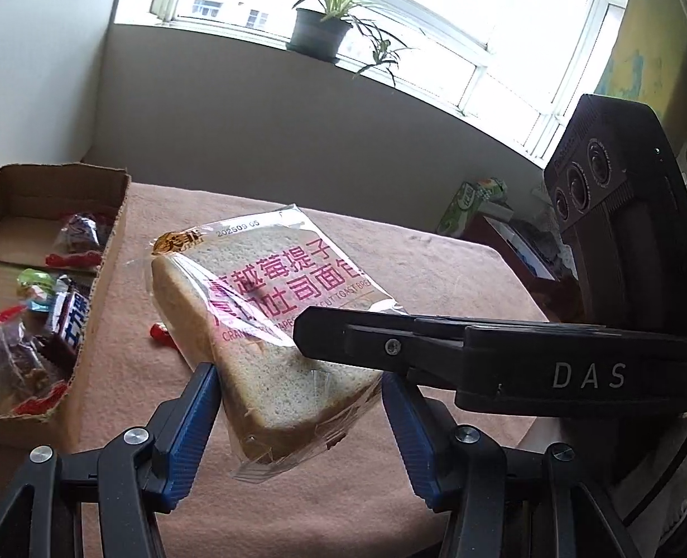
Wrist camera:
The spot at x=456, y=333 lies at roughly 86 millimetres from the camera.
The spot at x=382, y=154 is at a depth of 936 millimetres.
The camera is separated from the spot at x=394, y=15 by 1262 millimetres.
Looking through the camera, the spot at x=90, y=128 is about 581 millimetres away.
